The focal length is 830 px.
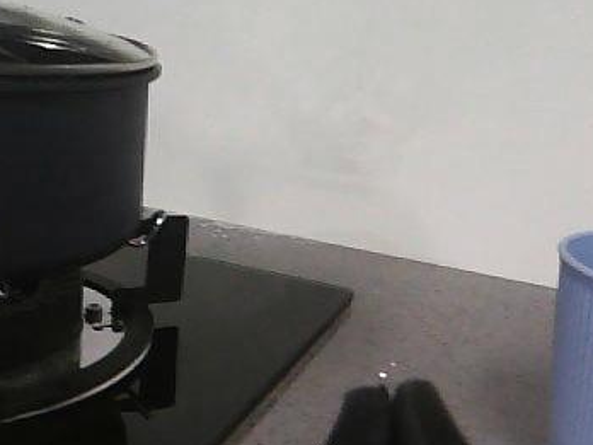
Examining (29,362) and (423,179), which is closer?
(29,362)

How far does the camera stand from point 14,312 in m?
0.38

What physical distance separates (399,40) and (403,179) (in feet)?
0.33

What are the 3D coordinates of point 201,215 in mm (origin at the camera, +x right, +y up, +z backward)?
(-73, 5, -669)

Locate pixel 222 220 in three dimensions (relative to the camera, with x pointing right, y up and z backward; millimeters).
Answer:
(-57, 1, -664)

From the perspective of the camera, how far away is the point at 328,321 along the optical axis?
1.580ft

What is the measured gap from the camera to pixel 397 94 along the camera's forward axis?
595 millimetres

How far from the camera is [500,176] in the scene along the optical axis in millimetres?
585

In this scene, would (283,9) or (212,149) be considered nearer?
(283,9)

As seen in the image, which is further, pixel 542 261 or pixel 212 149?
pixel 212 149

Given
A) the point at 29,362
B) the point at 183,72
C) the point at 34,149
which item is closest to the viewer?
the point at 34,149

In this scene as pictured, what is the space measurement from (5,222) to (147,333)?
0.384ft

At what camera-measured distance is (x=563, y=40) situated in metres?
0.55

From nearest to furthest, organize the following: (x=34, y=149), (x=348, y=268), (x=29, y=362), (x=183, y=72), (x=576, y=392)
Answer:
1. (x=576, y=392)
2. (x=34, y=149)
3. (x=29, y=362)
4. (x=348, y=268)
5. (x=183, y=72)

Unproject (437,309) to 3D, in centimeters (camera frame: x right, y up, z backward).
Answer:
(8.9, -5.5, -52.3)

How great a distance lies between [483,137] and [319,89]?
12.5 centimetres

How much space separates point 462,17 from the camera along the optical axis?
0.57 meters

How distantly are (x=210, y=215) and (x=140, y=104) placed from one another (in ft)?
0.95

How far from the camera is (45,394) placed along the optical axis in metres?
0.37

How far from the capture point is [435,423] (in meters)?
0.10

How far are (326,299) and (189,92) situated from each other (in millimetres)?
221

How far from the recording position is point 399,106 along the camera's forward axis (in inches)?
23.49

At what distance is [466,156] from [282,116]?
0.461 ft
